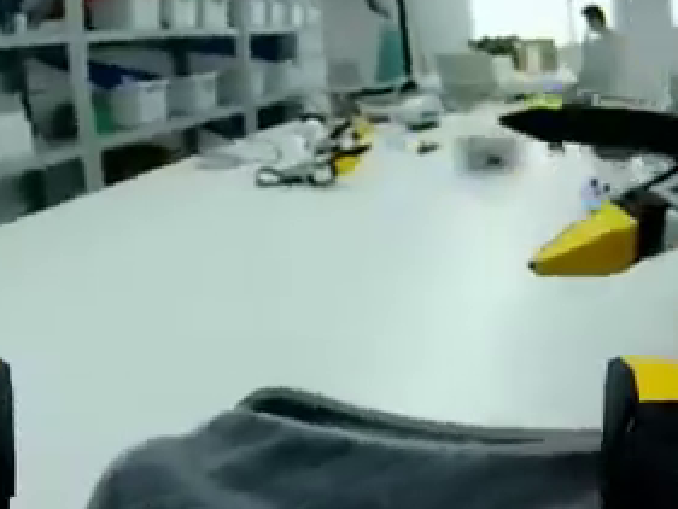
Query: Estimate how far the point at (249, 20) lies from the point at (30, 88) in the physical scene. Roughly is fine.
Result: 1774 mm
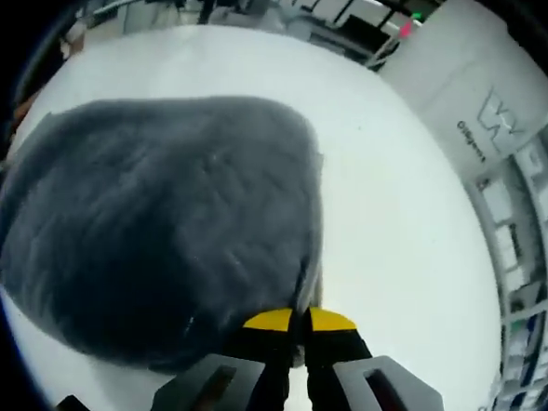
Query: Estimate how far the point at (456, 162) lies from the point at (367, 273) in the physical scene. Roughly is fine.
Result: 2435 mm
